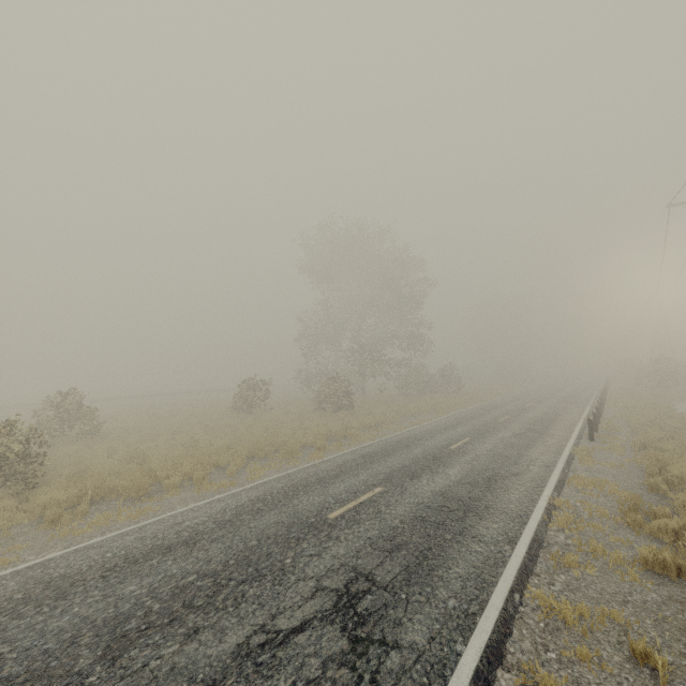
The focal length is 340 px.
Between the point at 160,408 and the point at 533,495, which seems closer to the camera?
the point at 533,495

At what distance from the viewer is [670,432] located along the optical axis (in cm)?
1464

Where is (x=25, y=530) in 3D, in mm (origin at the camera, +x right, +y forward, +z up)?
(-7572, 8172, -4456)

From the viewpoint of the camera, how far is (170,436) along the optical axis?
61.6 ft

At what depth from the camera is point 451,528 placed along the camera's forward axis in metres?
7.07

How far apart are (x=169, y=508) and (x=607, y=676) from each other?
9298mm

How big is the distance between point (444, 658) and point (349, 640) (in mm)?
1132

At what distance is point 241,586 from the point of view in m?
5.32

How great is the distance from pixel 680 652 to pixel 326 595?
4488 mm

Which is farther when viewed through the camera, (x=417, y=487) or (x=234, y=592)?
(x=417, y=487)

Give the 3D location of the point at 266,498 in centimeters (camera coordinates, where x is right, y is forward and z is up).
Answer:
(-201, 899, -409)

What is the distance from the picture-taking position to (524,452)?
12.7 metres

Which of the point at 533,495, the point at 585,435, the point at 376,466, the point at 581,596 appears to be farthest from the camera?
the point at 585,435

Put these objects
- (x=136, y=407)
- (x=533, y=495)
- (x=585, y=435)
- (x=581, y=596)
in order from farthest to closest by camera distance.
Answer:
(x=136, y=407), (x=585, y=435), (x=533, y=495), (x=581, y=596)

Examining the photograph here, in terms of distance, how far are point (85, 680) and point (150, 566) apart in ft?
7.43

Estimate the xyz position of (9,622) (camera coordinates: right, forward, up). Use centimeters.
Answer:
(-462, 474, -386)

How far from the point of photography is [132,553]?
6488 millimetres

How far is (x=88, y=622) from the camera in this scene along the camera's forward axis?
15.3 feet

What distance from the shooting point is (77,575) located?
5.85 m

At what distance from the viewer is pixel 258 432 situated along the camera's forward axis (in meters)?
18.1

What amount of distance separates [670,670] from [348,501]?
5.91m

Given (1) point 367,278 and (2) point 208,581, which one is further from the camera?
(1) point 367,278
